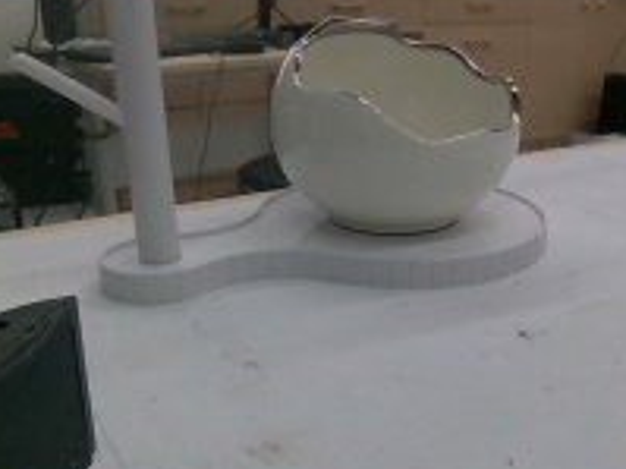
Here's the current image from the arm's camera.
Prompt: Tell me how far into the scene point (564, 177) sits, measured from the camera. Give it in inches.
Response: Roughly 21.1 in from the viewpoint.

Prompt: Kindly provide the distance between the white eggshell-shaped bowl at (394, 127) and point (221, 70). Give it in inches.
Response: That's roughly 49.4 in.

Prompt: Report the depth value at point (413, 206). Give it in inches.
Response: I'd say 13.6 in.

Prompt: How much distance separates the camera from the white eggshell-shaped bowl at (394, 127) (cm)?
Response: I'd say 32.1 cm.

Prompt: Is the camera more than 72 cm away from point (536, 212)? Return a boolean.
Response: False

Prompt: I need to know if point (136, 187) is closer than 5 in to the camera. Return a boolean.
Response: False

